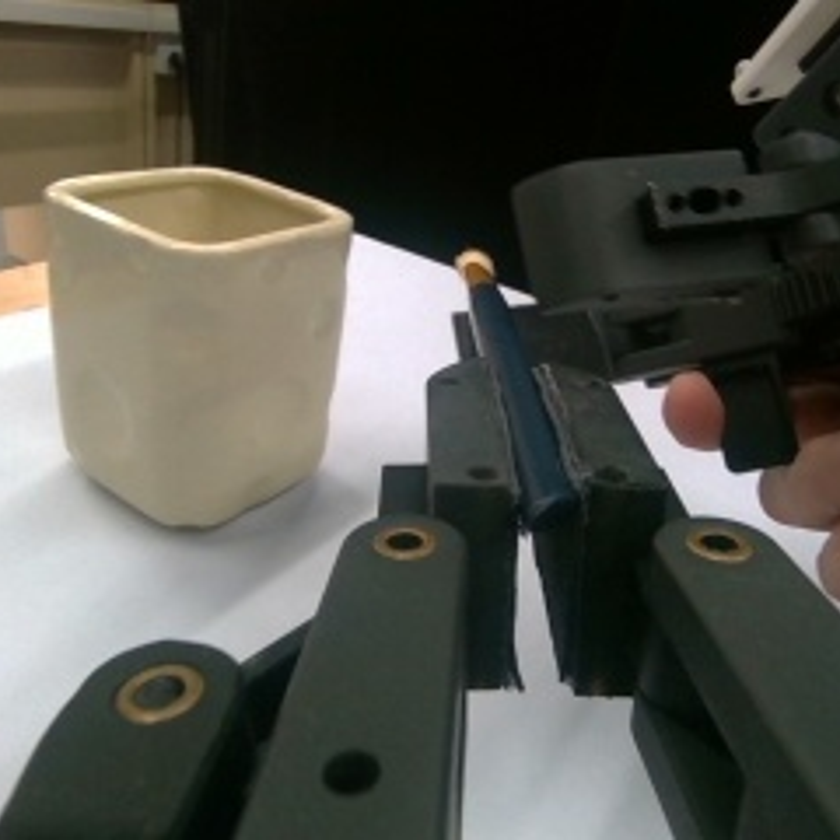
Edge to edge, the cup spans 96 mm.
The physical length of the cup comes to roughly 137 mm.
